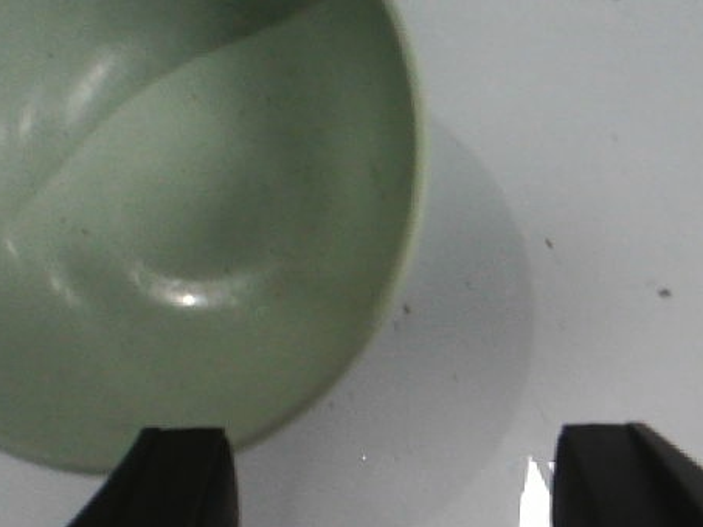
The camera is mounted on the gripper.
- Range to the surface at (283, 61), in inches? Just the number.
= 8.3
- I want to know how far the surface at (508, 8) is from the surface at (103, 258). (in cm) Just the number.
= 13.5
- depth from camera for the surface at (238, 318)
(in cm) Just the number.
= 21.9
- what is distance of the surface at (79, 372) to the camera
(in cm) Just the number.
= 20.1
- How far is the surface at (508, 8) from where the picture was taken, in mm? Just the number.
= 216
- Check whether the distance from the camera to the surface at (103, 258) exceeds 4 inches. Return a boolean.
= True
